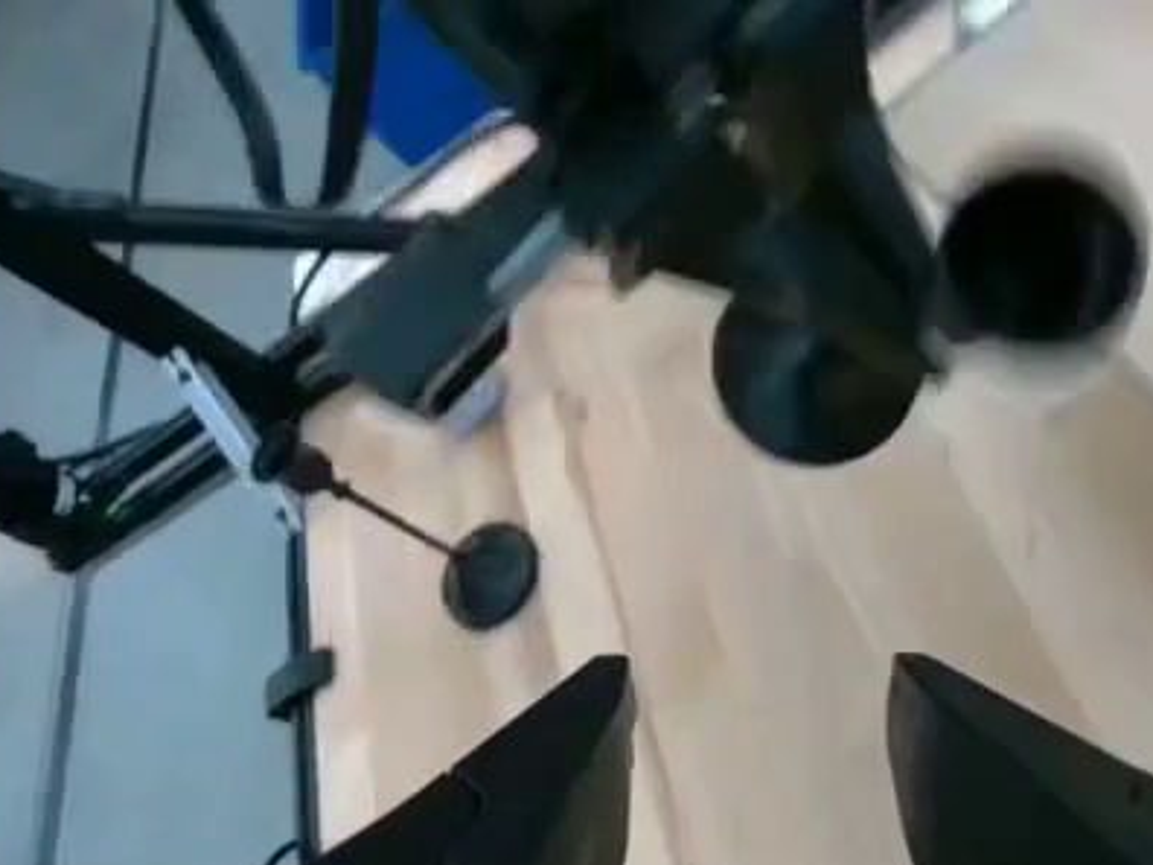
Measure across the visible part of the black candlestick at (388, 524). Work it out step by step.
Physical span ≈ 17.3 cm
Endpoints: (253, 457), (532, 596)
Span in pixels = √((532 − 253)² + (596 − 457)²) = 312 px
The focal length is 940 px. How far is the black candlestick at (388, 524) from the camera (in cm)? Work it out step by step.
Distance from the camera = focal length × physical span / span in pixels = 940 × 17.3 / 312 = 52.1 cm
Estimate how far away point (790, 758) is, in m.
0.44
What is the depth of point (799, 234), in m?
0.20
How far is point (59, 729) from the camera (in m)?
2.26
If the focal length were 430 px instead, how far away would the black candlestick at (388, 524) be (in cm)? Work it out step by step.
Distance from the camera = focal length × physical span / span in pixels = 430 × 17.3 / 312 = 23.8 cm
